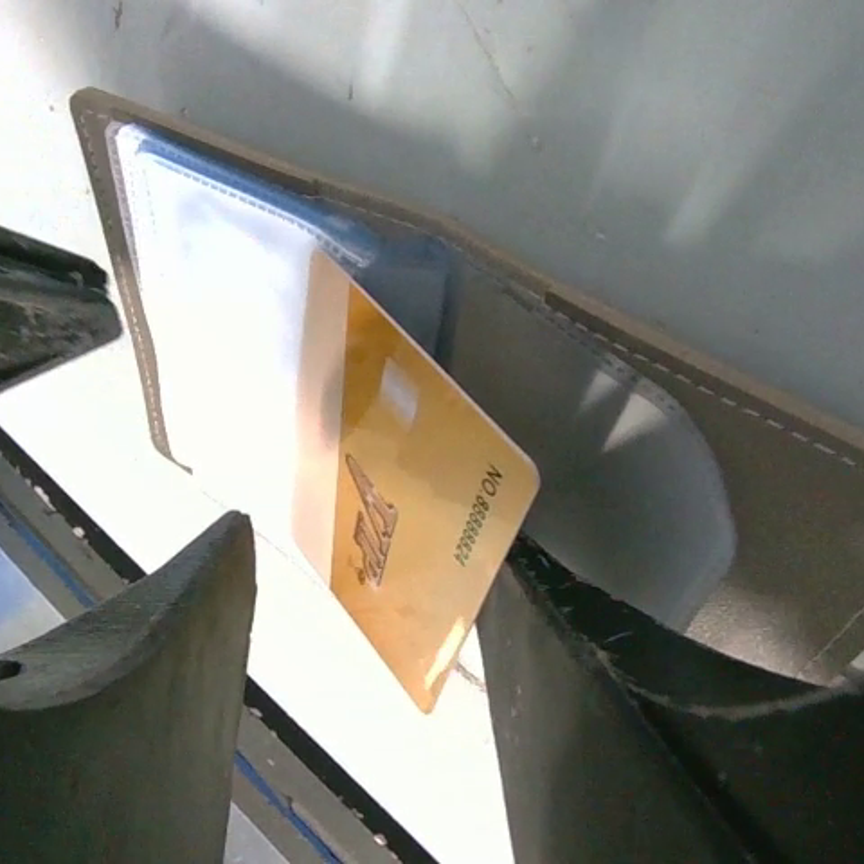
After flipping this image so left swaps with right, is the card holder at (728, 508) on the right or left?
left

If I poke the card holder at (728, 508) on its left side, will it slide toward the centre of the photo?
no

